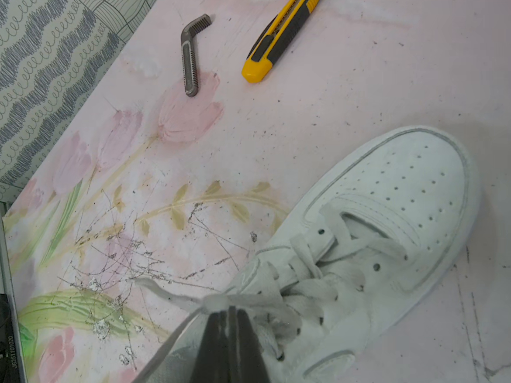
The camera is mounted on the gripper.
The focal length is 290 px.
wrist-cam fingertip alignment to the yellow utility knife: 5.8 centimetres to the right / 5.9 centimetres up.
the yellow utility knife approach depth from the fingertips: 28.7 centimetres.
